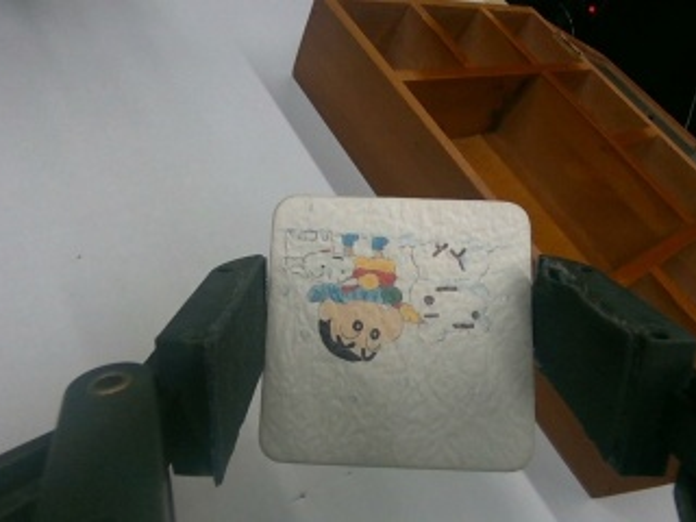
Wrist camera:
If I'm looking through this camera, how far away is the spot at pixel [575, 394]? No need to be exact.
Estimated at 8cm.

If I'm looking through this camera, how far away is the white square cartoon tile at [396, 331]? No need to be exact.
Estimated at 9cm.

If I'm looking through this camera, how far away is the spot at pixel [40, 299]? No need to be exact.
Estimated at 16cm.

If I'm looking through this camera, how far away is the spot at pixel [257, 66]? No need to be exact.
Estimated at 27cm.

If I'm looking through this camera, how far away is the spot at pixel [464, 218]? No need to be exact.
Estimated at 9cm.

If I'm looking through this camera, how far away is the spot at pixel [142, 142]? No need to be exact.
Estimated at 21cm.

